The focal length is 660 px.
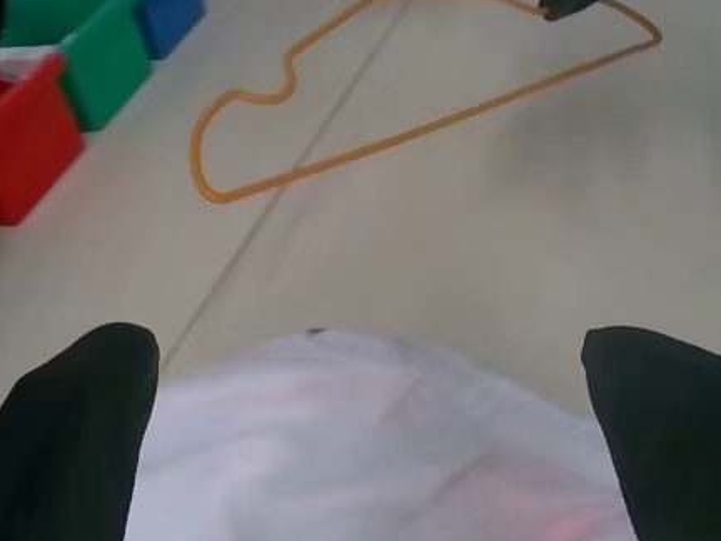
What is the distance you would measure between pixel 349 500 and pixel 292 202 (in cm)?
21.6

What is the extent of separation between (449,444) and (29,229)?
0.335m

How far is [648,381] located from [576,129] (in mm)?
359

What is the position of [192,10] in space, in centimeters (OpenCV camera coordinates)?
(-15.9, -24.5, 62.2)

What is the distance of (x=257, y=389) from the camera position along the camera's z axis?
27.8cm

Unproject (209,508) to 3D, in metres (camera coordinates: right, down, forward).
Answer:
(-0.059, 0.094, 0.252)

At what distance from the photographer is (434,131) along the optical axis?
444 millimetres

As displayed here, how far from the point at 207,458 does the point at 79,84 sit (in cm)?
35.0

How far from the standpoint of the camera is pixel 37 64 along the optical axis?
45.8 centimetres

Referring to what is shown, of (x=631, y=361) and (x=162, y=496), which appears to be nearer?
(x=631, y=361)

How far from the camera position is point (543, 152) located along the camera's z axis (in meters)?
0.408

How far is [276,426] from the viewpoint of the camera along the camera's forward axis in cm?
26.9

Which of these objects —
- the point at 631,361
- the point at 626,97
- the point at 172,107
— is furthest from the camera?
the point at 172,107

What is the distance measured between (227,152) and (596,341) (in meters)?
0.399

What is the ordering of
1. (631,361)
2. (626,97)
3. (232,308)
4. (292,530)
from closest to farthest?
(631,361) → (292,530) → (232,308) → (626,97)

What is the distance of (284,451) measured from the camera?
0.263 metres

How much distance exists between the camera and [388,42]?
54.3 cm

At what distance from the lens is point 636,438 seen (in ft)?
0.294

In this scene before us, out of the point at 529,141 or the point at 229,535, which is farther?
the point at 529,141

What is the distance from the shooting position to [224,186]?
17.25 inches

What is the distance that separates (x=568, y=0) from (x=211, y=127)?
27.1 cm

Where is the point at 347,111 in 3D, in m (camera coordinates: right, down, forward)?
(-0.009, -0.114, 0.479)
